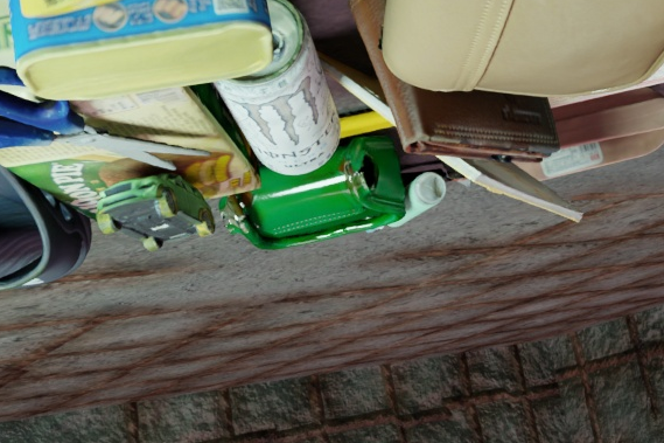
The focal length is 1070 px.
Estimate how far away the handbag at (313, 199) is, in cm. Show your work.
Edges: (227, 226), (401, 168)
Actual span: about 14.3 cm
Span in the image = sqrt((401 - 227)^2 + (226 - 168)^2) = 183 px
Depth = focal length * actual span / span in the image = 1070 * 14.3 / 183 = 83.6 cm
